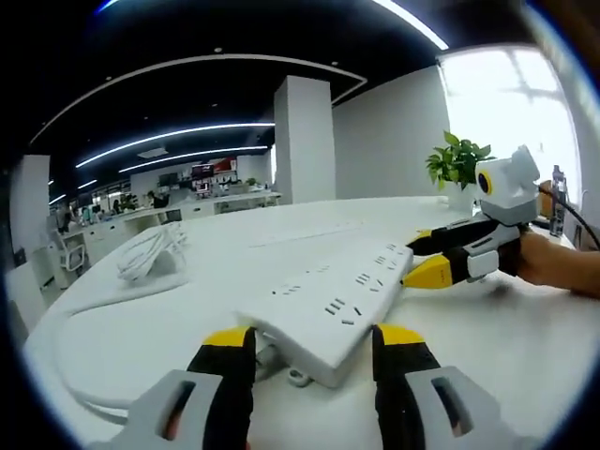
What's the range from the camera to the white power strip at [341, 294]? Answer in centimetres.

12.5 cm

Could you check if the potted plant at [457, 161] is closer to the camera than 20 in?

nope

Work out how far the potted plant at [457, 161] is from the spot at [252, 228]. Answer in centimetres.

84.3 cm

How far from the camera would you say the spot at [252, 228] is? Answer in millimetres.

465 mm

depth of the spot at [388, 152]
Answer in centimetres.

266.5 cm

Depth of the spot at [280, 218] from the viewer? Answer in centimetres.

55.6 cm

